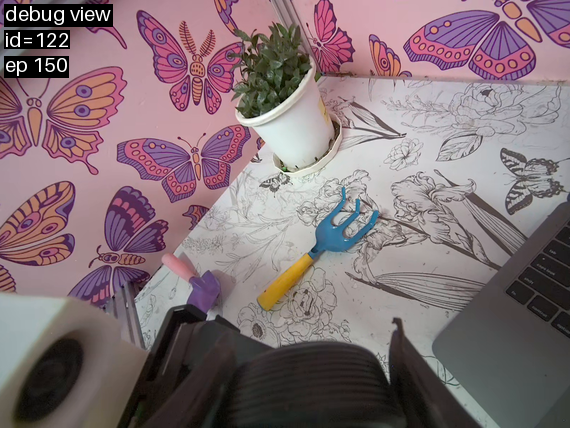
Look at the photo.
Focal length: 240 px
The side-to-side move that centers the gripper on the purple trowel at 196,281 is 9 in left.
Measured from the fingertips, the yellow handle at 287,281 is 11 in away.
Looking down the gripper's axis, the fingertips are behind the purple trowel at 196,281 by 12 in.
